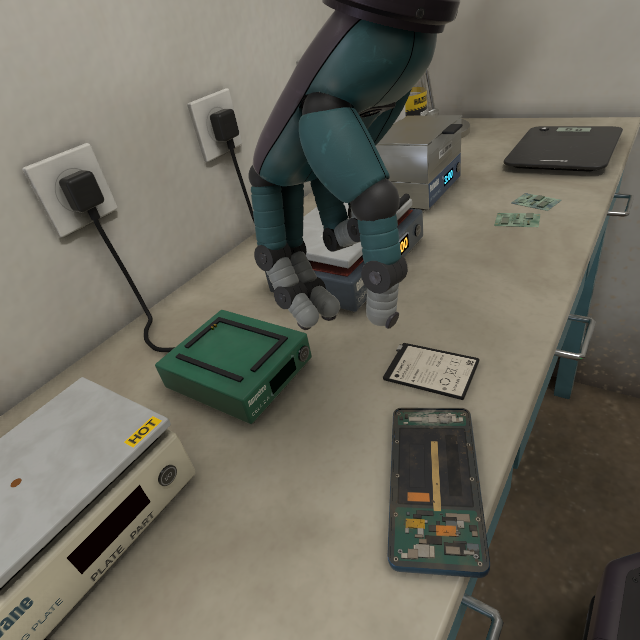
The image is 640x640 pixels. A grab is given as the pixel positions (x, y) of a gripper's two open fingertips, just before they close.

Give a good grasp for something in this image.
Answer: [[379, 479], [492, 484]]

